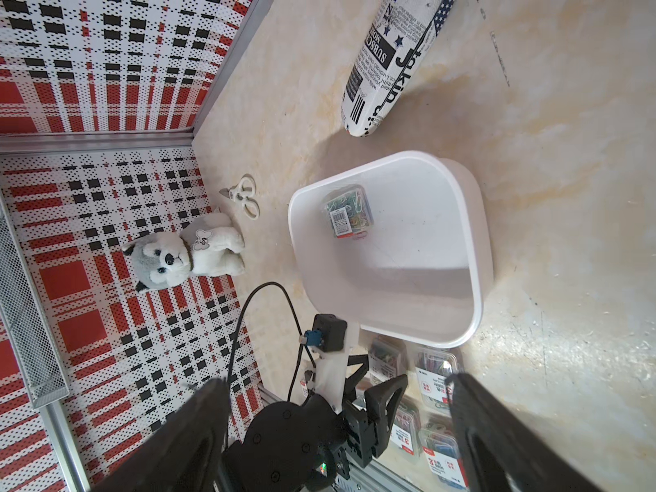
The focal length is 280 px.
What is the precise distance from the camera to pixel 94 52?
474 millimetres

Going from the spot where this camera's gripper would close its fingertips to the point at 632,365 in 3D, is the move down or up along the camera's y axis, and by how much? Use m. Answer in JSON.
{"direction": "down", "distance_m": 0.033}

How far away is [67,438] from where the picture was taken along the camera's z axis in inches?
24.49

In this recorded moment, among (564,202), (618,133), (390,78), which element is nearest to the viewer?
(618,133)

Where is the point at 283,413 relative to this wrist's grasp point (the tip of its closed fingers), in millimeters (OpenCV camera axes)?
(-40, 82, 139)

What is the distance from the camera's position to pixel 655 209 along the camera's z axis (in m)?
0.17

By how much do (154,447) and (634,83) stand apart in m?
0.29

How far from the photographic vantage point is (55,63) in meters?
0.47

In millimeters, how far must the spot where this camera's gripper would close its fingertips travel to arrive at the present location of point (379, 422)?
252

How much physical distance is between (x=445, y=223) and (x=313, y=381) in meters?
0.22

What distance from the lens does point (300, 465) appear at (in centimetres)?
22.0

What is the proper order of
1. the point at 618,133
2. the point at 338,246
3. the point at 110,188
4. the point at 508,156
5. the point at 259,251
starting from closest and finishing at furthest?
the point at 618,133 < the point at 508,156 < the point at 338,246 < the point at 259,251 < the point at 110,188

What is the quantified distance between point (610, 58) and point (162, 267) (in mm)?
699

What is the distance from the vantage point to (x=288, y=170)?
0.47 m

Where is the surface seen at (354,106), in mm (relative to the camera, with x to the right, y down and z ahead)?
(28, -136, 286)

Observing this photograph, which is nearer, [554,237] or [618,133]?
[618,133]

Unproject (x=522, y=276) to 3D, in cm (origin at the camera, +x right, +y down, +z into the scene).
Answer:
(17.2, 2.5, 23.9)

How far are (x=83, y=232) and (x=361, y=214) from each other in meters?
0.71

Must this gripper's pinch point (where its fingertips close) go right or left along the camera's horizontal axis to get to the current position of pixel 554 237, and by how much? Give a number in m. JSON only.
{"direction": "right", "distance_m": 0.177}

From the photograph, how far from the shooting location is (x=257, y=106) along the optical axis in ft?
1.62

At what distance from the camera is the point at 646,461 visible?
0.673ft

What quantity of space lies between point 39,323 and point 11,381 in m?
0.12

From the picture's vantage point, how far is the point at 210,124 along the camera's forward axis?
0.66 m

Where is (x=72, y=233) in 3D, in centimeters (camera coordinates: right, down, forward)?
(-60.2, -2.8, 66.8)

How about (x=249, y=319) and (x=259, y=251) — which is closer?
(x=259, y=251)

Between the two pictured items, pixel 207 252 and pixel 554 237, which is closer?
pixel 554 237

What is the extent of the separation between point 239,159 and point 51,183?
1.494 ft
